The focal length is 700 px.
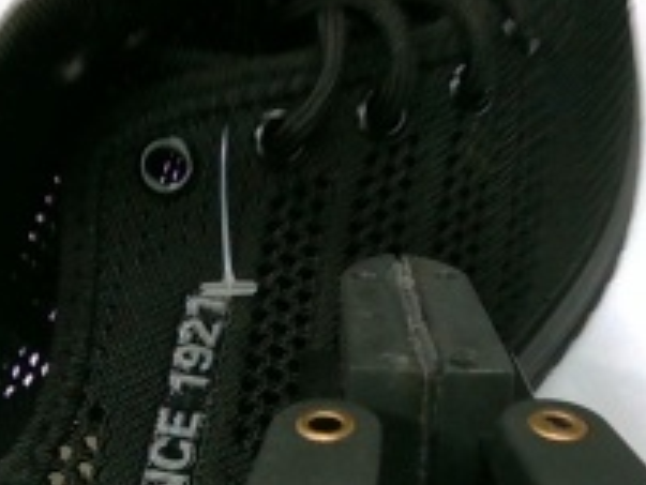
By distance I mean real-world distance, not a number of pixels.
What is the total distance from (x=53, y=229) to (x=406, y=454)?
11.9cm

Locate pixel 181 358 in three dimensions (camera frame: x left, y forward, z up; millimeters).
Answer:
(29, 143, -24)

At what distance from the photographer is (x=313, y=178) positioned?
0.494 feet

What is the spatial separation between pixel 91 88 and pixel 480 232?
9.6cm

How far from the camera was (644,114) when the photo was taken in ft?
0.671

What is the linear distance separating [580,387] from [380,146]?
0.075 metres

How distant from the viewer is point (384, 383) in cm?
8.0

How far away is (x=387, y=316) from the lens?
0.092m

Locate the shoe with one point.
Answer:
[143,252]

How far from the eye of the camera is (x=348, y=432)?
0.071 meters

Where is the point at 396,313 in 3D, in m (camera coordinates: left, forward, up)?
(-0.010, 0.094, -0.010)

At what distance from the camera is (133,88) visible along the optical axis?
6.66 inches

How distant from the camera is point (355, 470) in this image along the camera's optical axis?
65 mm

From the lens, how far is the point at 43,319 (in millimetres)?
171
